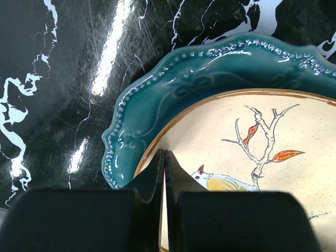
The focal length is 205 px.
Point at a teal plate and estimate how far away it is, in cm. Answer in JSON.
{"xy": [173, 89], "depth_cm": 13.4}
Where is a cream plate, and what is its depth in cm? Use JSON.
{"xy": [252, 152], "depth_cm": 15.5}
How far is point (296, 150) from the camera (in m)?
0.151
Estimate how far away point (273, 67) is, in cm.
12.3
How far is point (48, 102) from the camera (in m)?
0.161
